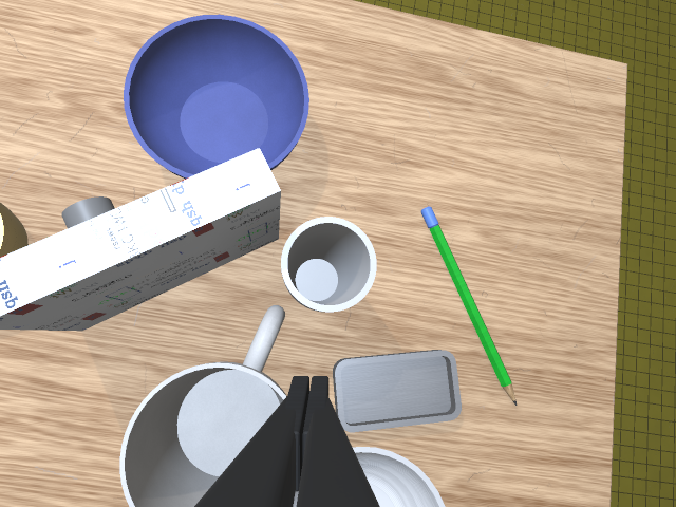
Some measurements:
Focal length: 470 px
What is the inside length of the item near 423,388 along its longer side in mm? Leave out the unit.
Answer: 69
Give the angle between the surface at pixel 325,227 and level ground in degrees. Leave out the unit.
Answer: 86
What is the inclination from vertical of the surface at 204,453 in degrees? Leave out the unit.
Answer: 90
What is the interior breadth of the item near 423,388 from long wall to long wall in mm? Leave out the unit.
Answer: 35
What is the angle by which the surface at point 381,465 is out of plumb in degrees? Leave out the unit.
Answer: 41
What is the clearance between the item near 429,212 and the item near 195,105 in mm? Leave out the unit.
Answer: 94
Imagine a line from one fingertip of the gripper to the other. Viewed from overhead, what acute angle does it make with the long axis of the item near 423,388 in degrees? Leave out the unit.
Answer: 5
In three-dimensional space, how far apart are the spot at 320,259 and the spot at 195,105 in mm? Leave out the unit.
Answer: 129
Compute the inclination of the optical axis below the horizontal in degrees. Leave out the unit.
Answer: 78
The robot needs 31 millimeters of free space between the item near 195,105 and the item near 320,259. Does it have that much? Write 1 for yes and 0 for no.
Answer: 1
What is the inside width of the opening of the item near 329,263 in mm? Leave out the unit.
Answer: 41
